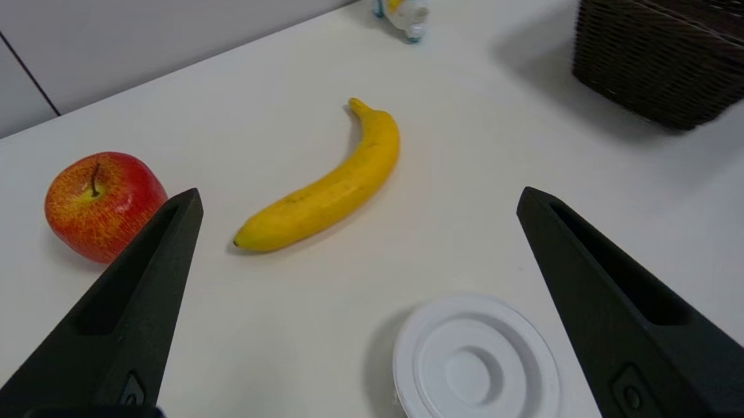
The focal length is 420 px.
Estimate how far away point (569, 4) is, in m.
0.542
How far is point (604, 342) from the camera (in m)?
0.084
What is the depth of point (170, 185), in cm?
37.8
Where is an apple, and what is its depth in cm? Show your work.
Location: (106, 194)
Endpoints: (64, 242), (137, 159)
Span in pixels = sqrt((137 - 64)**2 + (242 - 159)**2) = 111 px
Actual span ~ 7.6 cm
Depth = focal length * actual span / span in pixels = 420 * 7.6 / 111 = 28.8 cm
